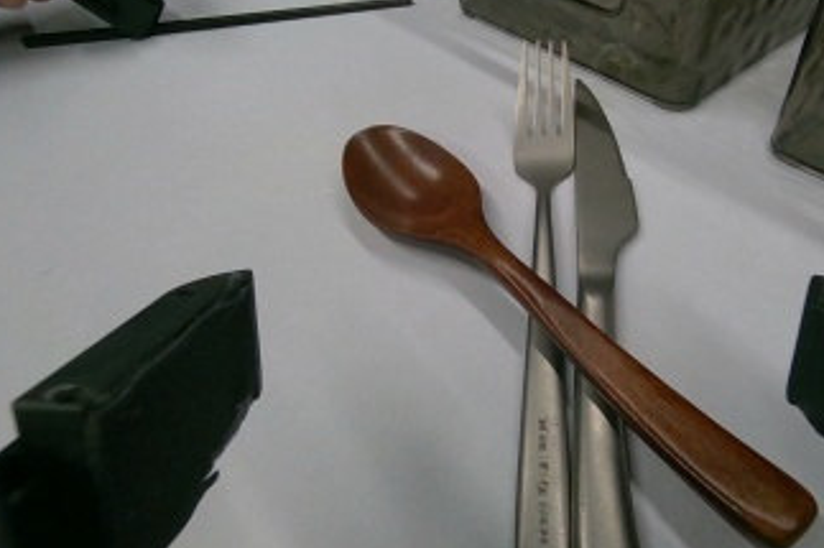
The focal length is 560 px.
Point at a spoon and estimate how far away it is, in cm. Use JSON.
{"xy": [412, 187], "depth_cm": 18.7}
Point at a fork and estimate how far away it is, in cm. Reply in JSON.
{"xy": [544, 154], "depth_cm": 21.5}
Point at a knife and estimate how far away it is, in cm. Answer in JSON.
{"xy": [603, 521], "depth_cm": 12.5}
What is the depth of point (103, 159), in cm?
25.3
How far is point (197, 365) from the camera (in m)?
0.07
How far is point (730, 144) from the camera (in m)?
0.21
